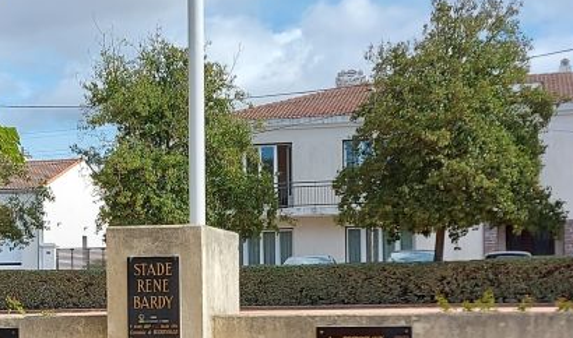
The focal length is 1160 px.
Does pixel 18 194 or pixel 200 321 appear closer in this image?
pixel 200 321

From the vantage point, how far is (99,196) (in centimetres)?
2915

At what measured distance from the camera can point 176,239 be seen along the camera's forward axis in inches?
378

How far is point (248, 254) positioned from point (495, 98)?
50.6 ft

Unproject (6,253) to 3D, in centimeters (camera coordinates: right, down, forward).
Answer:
(-1156, 346, 4731)

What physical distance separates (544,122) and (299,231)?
1293 centimetres

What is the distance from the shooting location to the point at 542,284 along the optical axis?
23102mm

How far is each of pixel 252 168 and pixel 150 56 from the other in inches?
199

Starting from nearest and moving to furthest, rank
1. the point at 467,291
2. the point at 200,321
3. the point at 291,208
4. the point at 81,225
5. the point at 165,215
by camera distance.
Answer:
the point at 200,321 < the point at 467,291 < the point at 165,215 < the point at 291,208 < the point at 81,225

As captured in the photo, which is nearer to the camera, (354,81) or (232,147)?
(232,147)

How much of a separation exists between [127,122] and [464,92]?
7.99 metres

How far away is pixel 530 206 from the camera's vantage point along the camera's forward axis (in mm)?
29914

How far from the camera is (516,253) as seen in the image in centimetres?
3628

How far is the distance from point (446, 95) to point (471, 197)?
2.49m

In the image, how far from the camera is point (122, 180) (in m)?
27.3

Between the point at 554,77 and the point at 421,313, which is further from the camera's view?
the point at 554,77

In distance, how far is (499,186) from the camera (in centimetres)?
2801

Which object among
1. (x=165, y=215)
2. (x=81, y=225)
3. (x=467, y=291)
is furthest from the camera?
(x=81, y=225)

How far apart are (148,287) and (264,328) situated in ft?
3.43

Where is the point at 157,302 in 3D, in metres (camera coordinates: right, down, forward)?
(-1.08, 1.11, 9.62)

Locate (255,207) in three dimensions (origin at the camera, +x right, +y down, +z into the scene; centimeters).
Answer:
(-81, 98, 2970)

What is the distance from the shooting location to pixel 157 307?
9618 mm

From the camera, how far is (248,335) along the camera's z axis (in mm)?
9822
